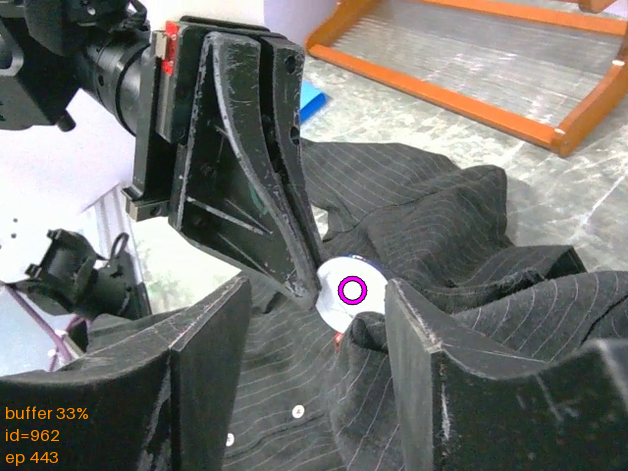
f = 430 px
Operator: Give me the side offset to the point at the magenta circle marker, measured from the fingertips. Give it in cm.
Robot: right by 1.4
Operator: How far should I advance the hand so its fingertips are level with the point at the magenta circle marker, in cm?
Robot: 2.2
